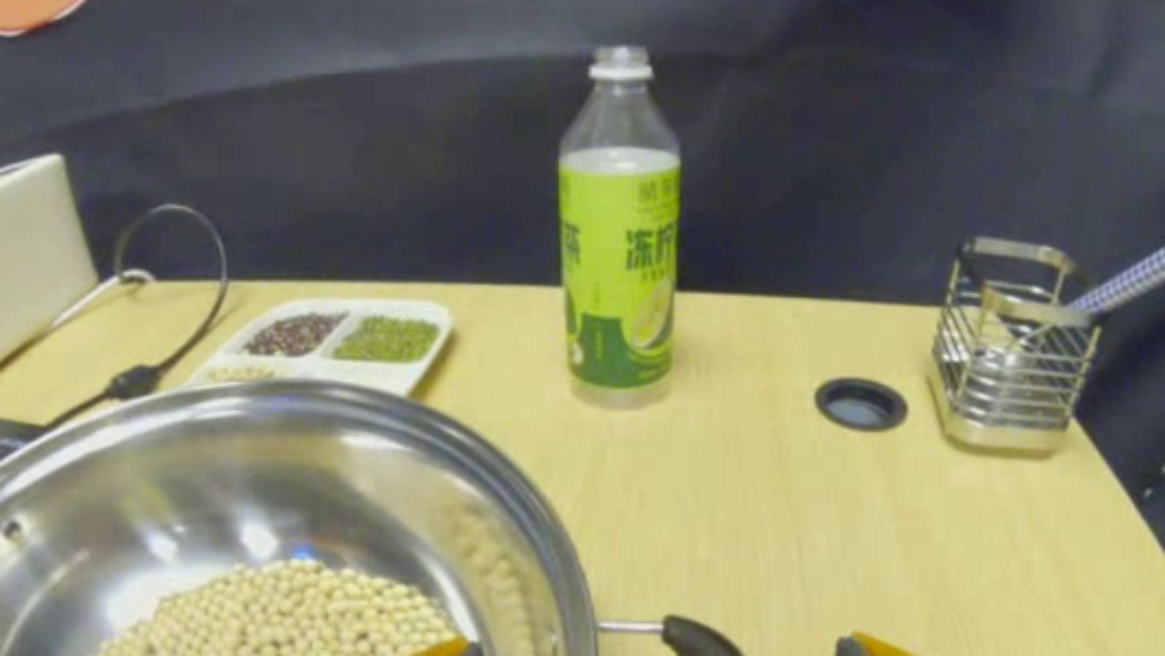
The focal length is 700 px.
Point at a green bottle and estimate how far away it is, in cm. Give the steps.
Location: (616, 229)
Edges: (559, 218), (679, 218)
Size in the image = 679 − 559 = 120 px
Real size ≈ 6.0 cm
Depth = focal length × real size / size in the image = 700 × 6.0 / 120 = 35.0 cm
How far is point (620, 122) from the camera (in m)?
0.319
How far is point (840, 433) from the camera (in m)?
0.374
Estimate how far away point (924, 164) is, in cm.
58.4
